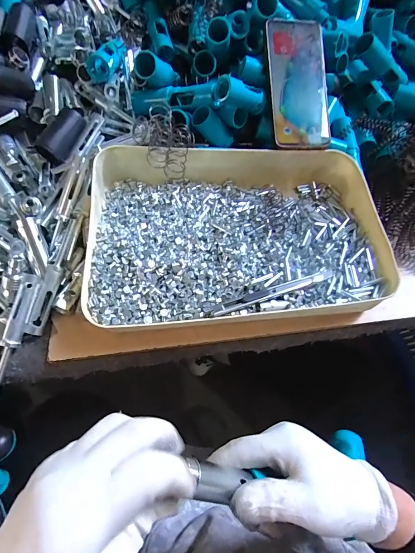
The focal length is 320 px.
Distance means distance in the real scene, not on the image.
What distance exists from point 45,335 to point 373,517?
33.4cm

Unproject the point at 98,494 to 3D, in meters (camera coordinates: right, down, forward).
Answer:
(-0.053, 0.106, 0.157)

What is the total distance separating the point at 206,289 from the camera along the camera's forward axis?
1.076ft

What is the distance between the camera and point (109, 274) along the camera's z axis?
1.083 ft

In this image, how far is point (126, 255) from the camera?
13.27 inches

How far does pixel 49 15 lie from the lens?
1.609ft

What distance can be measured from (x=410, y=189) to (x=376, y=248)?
0.392 feet

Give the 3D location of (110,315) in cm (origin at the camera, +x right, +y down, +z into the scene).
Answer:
(-9.4, 3.8, 31.2)

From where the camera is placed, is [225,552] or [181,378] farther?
[181,378]

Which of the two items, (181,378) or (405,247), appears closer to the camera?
(405,247)

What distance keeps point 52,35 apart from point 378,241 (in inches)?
21.56

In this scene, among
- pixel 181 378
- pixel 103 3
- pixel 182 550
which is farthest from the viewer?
pixel 181 378

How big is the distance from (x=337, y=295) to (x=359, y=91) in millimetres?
344

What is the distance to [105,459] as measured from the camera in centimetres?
17.0

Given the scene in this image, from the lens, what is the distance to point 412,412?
0.603 meters

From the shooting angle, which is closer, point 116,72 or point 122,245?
point 122,245

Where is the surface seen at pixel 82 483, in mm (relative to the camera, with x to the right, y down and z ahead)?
(-62, 103, 160)

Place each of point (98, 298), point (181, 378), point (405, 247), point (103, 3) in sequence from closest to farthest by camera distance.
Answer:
point (98, 298) < point (405, 247) < point (103, 3) < point (181, 378)

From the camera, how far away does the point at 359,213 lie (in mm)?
398

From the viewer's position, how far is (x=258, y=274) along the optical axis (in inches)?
13.46

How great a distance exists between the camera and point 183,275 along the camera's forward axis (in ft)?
1.082

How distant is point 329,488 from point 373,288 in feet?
0.658

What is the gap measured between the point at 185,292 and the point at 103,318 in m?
0.082
